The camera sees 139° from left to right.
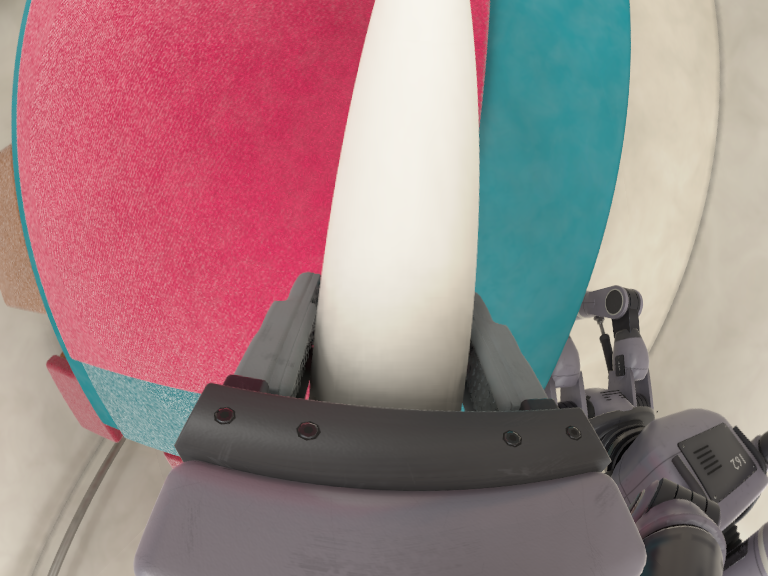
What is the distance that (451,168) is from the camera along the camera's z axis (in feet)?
0.316

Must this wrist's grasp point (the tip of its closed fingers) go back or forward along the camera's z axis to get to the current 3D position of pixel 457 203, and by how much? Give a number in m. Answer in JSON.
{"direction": "back", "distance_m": 0.056}

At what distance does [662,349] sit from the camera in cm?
136.3

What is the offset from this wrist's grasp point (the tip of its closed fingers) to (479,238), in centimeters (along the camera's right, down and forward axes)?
(12.9, -7.7, 26.2)

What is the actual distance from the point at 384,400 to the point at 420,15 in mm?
153

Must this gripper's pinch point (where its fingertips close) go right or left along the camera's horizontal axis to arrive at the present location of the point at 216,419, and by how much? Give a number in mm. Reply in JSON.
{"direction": "left", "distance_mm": 36}

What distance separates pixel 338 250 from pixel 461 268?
0.040 m

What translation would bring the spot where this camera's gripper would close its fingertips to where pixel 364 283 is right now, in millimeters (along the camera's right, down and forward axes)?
(-8, -11, -61)

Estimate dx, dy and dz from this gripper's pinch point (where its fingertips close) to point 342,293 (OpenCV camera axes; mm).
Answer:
(-15, -8, -57)

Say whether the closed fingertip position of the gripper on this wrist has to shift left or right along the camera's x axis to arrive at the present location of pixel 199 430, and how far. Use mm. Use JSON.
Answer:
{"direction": "left", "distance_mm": 38}

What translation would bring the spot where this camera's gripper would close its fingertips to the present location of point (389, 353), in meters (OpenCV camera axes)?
(0.000, 0.009, -0.066)

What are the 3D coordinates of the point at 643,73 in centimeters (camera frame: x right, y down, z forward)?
(111.9, -92.5, 80.5)

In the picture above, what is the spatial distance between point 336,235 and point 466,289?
0.047 meters

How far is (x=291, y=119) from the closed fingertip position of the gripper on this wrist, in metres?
0.289

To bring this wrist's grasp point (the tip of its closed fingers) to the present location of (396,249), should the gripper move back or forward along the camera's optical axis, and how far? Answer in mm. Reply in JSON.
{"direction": "back", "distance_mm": 62}

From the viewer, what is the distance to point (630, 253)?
1186 millimetres

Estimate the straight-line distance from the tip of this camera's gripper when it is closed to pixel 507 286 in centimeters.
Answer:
34.8

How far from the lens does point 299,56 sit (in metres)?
0.288

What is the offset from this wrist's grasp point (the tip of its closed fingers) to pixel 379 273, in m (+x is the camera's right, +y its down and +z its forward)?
(-0.003, -0.013, -0.062)

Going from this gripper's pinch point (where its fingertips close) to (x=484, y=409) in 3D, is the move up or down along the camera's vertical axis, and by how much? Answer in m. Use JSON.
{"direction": "down", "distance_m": 0.033}
